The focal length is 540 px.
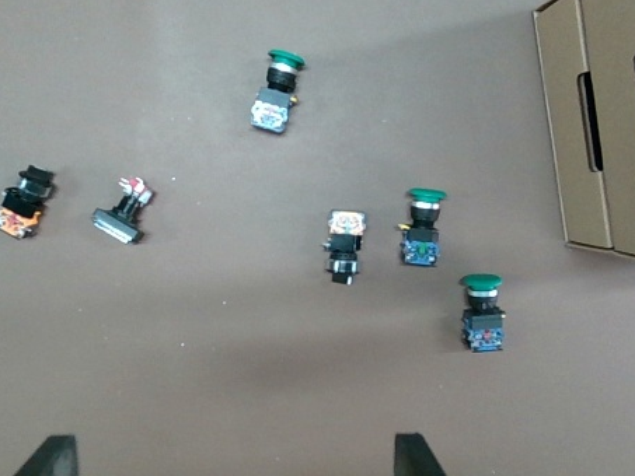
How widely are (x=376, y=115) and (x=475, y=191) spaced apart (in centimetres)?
13.2

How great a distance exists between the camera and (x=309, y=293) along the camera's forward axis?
1.946 feet

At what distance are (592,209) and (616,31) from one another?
0.529 feet

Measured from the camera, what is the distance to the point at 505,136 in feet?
1.92

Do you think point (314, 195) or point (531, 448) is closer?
point (314, 195)

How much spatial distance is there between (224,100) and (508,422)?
18.53 inches

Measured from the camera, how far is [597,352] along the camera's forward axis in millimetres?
613

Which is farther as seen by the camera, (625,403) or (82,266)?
(625,403)

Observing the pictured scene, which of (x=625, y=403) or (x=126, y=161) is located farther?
(x=625, y=403)

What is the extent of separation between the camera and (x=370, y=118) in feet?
1.90

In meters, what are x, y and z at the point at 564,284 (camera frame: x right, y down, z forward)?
(0.264, 0.051, 0.605)

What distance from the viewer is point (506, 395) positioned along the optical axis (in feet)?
2.01

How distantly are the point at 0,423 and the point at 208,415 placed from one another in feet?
0.80

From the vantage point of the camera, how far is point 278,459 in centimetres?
61.0

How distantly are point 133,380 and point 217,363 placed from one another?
99 millimetres

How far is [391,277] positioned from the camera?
595mm

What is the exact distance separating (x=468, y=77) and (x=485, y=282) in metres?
0.21

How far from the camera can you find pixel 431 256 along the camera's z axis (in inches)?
22.33

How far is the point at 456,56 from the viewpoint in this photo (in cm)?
57.6

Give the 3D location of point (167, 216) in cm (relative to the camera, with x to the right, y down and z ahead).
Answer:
(-16.3, -2.4, 57.8)

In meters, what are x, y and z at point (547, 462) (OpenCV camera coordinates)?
(0.258, 0.254, 0.624)
